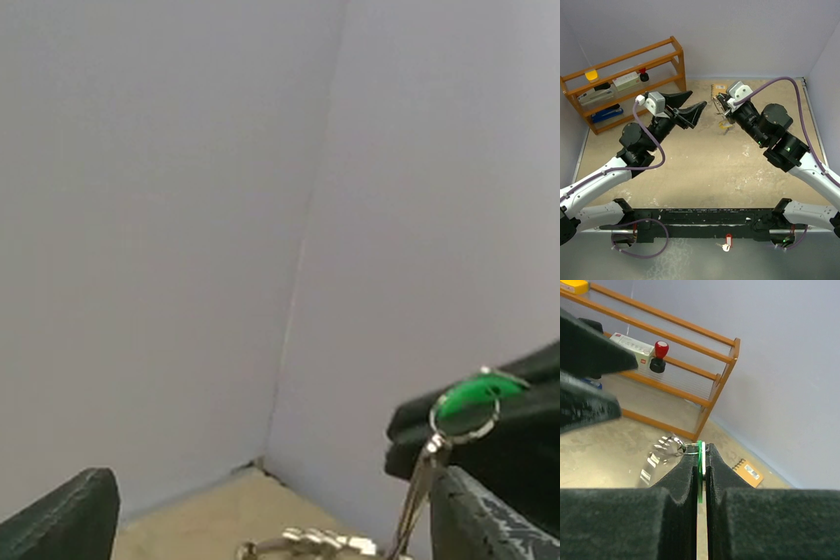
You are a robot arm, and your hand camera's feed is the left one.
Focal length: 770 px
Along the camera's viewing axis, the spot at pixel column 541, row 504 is 19.3 centimeters out.
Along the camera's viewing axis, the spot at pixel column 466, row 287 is 79.8 centimeters out.
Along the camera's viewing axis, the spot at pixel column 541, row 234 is 73.7 centimeters out.
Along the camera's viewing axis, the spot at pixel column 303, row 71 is 86.4 centimeters out.
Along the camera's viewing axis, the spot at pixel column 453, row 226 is 80.5 centimeters out.
